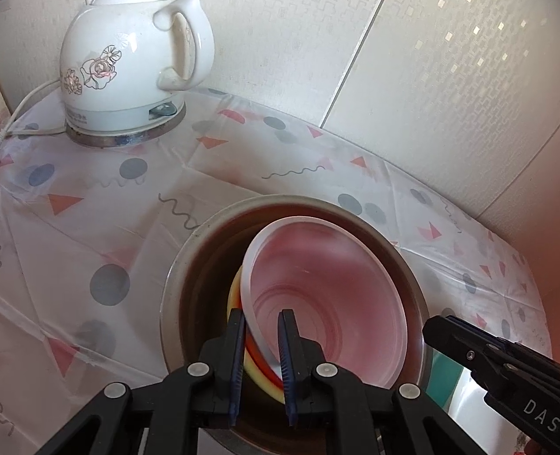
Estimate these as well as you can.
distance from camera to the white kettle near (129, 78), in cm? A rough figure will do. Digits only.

19

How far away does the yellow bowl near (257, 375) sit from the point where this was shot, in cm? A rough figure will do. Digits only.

11

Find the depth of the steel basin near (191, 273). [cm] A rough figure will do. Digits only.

14

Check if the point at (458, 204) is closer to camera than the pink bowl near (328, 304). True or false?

False.

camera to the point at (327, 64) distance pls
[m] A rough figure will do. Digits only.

0.31

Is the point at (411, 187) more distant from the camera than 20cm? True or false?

True.

